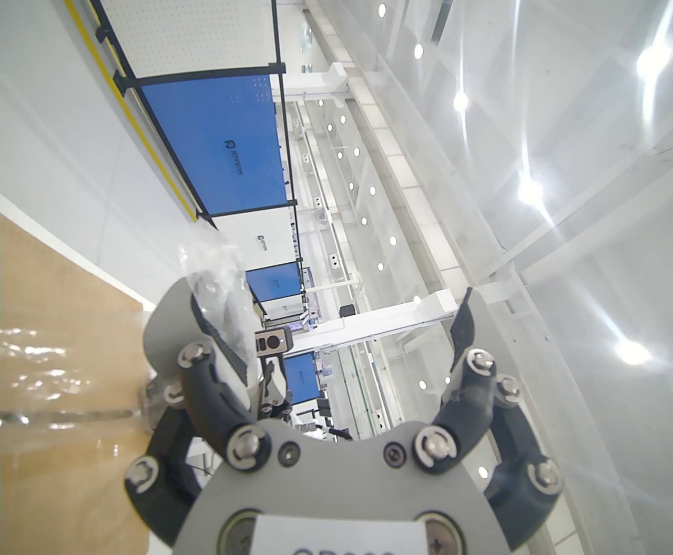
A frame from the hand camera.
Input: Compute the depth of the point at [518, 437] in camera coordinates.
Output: 7.0 cm
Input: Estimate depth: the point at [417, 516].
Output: 5.0 cm
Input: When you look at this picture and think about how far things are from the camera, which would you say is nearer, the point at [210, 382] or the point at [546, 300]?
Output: The point at [210, 382]
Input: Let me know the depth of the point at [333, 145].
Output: 776.2 cm
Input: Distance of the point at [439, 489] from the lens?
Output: 5.4 cm
